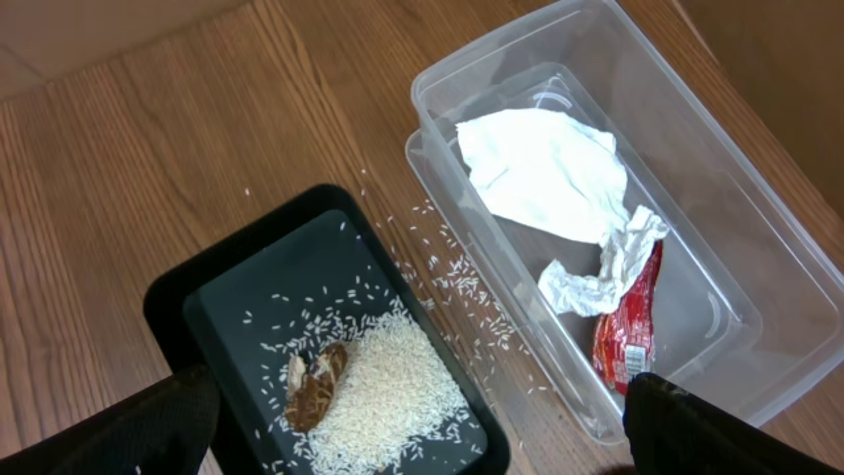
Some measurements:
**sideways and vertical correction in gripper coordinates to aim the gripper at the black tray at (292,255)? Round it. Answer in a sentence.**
The alignment correction needed for the black tray at (292,255) in the gripper frame is 12cm to the left and 11cm down.

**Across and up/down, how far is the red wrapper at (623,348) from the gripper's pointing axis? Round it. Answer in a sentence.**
The alignment correction needed for the red wrapper at (623,348) in the end effector's frame is 17cm to the right and 17cm down.

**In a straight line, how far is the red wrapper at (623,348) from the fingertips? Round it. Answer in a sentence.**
The distance separating the red wrapper at (623,348) from the fingertips is 32cm.

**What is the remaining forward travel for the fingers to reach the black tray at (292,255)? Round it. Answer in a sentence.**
The remaining forward travel before the fingers are even with the black tray at (292,255) is 27cm.

